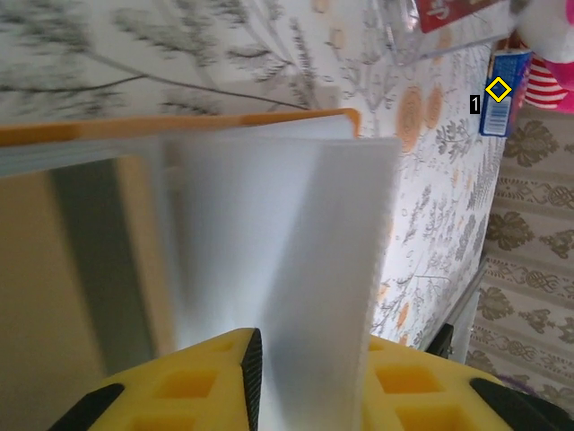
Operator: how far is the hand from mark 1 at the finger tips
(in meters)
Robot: 0.331 m.
